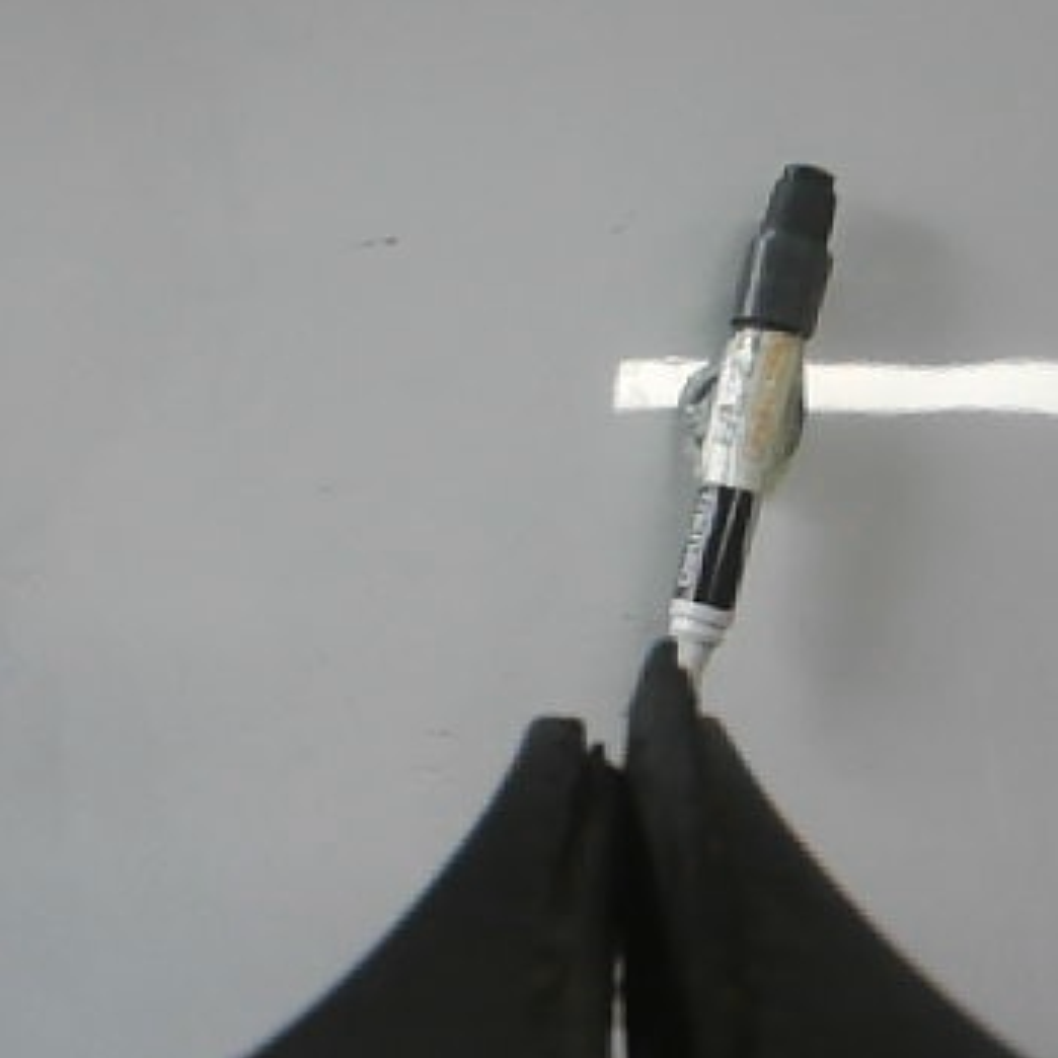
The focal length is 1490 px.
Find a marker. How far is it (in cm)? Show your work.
Location: (788, 262)
Endpoints: (701, 672), (804, 165)
Apparent size = sqrt((804 - 701)^2 + (672 - 165)^2) = 517 px
True size: about 12.1 cm
Distance = focal length * true size / apparent size = 1490 * 12.1 / 517 = 34.9 cm
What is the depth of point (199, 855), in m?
0.36
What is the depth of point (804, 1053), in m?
0.07
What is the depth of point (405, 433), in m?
0.36
